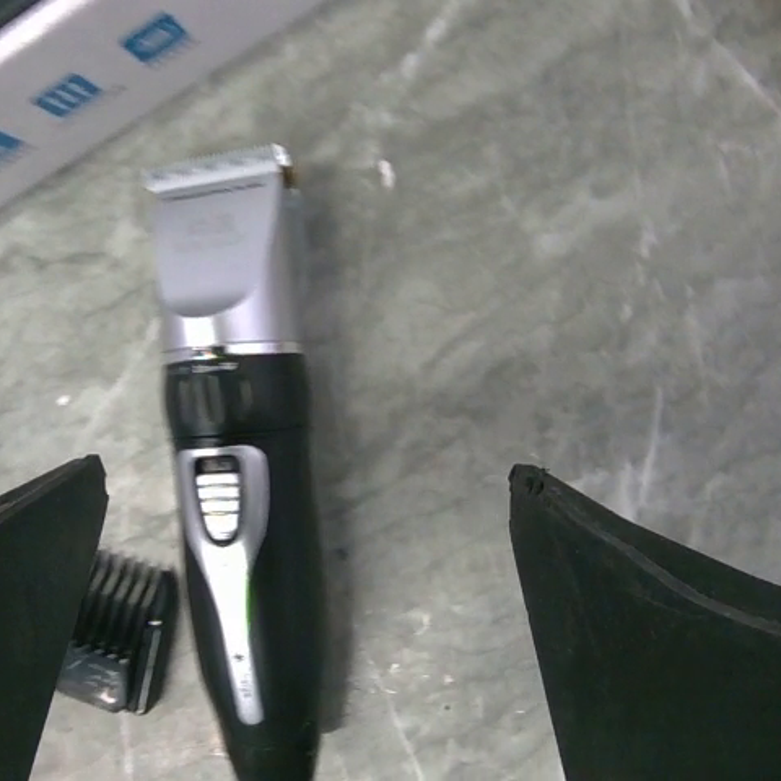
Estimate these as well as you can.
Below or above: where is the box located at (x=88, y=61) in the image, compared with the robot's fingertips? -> Above
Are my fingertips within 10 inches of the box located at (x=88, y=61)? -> Yes
